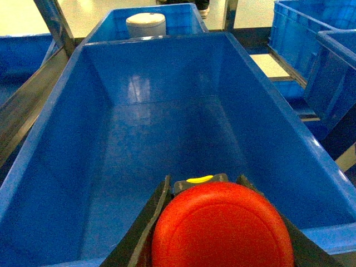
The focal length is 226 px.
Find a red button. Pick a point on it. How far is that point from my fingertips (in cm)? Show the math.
Where the fingertips would meet: pixel (202, 188), depth ≈ 10.0 cm
Red button: pixel (222, 228), depth ≈ 6.1 cm
Forward = object depth − fingertip depth = 6.1 − 10.0 = -3.9 cm
Right of the fingertips ≈ 0.2 cm
Down from the fingertips ≈ 0.2 cm
Total distance = √(forward² + right² + down²) = √((-3.9)² + 0.2² + 0.2²) = 3.9 cm
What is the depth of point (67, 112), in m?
0.377
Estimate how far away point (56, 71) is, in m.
0.806
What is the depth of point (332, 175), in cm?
22.8
